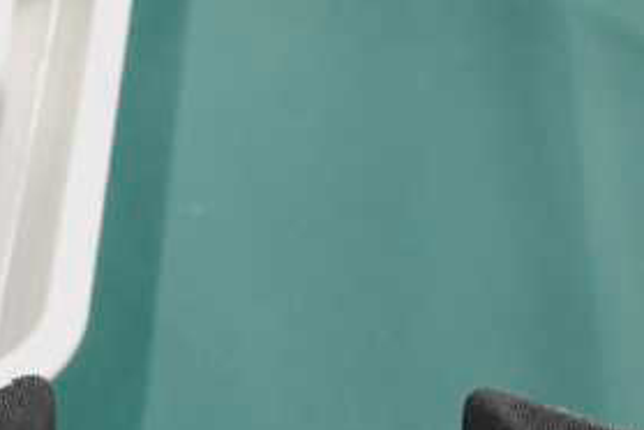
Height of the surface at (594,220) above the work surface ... 0.0 inches
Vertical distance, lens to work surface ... 11.6 inches
